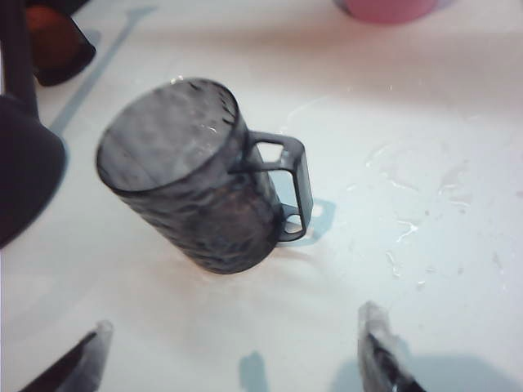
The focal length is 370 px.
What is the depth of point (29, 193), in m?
0.312
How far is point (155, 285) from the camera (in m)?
0.248
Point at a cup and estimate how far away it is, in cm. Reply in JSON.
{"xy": [198, 191], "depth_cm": 16.7}
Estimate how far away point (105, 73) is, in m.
0.444
